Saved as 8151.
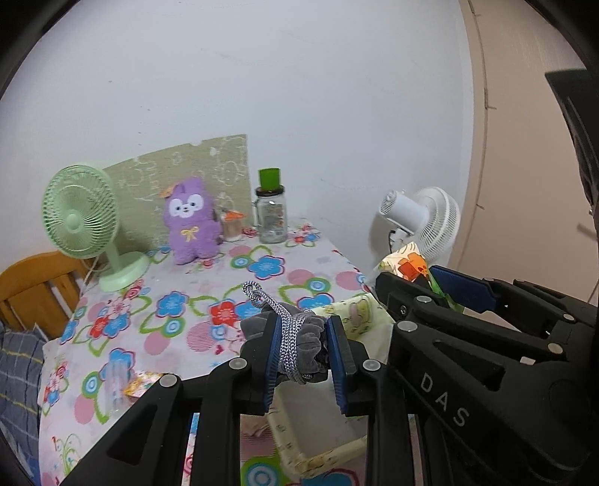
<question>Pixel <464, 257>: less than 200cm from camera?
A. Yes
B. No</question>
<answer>A</answer>
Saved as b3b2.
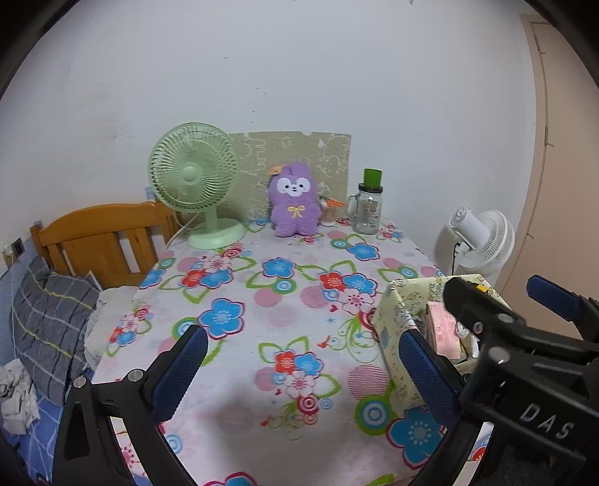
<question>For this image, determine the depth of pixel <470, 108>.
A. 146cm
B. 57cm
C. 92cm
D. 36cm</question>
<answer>B</answer>
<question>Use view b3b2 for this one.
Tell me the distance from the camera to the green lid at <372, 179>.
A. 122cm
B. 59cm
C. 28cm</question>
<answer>B</answer>
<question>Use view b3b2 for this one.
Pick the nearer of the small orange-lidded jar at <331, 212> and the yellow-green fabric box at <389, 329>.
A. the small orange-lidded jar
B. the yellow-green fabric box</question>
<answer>B</answer>
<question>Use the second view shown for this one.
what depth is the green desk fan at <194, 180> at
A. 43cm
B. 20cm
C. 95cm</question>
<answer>A</answer>
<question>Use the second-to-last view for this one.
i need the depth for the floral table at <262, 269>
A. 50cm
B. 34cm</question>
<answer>A</answer>
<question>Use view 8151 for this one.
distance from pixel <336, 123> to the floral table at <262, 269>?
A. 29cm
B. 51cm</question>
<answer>B</answer>
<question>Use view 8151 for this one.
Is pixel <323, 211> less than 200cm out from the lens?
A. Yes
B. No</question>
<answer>A</answer>
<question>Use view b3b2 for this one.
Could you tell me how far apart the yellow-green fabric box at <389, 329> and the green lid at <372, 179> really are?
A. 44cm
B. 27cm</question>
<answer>A</answer>
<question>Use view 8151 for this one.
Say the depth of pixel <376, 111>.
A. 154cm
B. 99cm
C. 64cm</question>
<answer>C</answer>
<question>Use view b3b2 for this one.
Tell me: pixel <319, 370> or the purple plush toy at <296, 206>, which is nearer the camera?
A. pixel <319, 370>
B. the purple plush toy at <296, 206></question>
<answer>A</answer>
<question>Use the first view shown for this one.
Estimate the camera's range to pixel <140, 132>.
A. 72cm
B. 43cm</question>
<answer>B</answer>
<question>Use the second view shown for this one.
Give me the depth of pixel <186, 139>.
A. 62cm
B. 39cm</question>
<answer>B</answer>
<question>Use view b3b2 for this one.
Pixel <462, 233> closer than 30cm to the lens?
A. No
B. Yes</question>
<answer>A</answer>
